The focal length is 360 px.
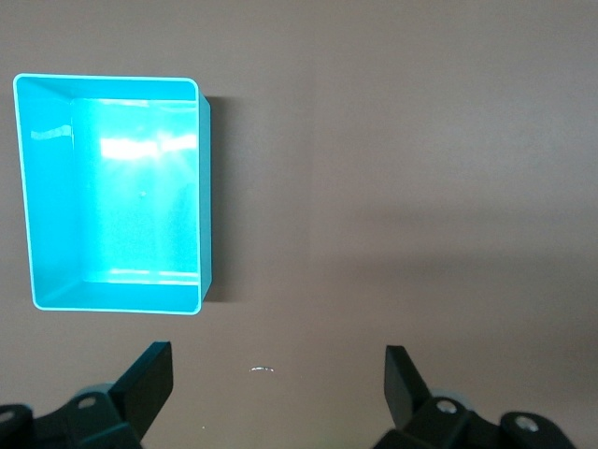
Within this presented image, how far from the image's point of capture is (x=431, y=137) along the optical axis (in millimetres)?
572

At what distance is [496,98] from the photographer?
1.845ft

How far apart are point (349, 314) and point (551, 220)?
369 mm

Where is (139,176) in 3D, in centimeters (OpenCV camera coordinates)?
(-26.2, -8.4, 58.3)

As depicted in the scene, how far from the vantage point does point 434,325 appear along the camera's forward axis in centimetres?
62.2

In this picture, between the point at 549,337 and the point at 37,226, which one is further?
the point at 549,337

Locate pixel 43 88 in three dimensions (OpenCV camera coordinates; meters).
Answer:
(-0.362, -0.196, 0.503)

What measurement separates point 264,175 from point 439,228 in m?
0.299

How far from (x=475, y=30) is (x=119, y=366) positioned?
80.4cm

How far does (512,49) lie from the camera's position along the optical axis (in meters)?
0.551

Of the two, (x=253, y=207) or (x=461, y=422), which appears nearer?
(x=461, y=422)

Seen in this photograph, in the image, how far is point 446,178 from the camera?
1.910ft

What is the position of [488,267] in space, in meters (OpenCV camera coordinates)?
(0.313, 0.066, 0.606)

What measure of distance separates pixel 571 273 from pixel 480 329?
178mm

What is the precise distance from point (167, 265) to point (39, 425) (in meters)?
0.526

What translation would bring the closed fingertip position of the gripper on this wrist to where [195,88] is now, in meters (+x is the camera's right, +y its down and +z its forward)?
(-0.127, -0.243, 0.300)

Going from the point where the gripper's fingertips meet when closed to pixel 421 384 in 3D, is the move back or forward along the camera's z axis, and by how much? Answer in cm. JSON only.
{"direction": "back", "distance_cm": 4.4}

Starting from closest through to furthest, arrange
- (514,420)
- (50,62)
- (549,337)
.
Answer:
1. (514,420)
2. (50,62)
3. (549,337)

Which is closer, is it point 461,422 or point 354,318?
point 461,422

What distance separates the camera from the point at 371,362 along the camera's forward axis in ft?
2.076

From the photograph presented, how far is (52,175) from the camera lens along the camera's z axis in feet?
1.754

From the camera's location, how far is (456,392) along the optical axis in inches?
25.28

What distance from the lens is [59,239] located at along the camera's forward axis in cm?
55.3

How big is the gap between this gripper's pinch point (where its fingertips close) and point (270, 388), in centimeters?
52.7

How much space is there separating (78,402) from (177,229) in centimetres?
51.5

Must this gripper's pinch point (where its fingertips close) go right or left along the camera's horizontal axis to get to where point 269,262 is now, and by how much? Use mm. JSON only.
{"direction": "left", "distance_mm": 44}

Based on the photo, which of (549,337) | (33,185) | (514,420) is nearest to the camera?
(514,420)
